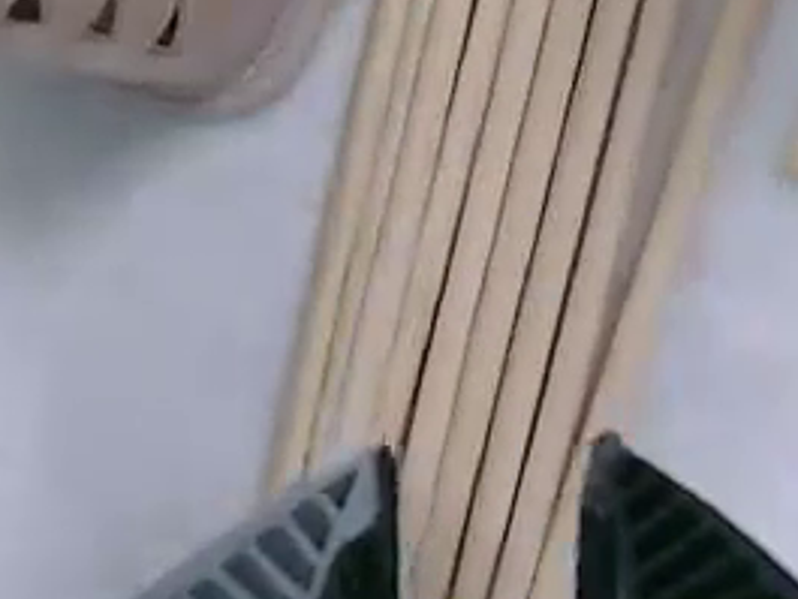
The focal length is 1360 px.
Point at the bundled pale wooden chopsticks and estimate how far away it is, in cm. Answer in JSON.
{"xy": [525, 133], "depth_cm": 19.4}
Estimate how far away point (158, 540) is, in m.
0.213
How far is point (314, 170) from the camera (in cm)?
20.4
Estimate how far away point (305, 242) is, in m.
0.205
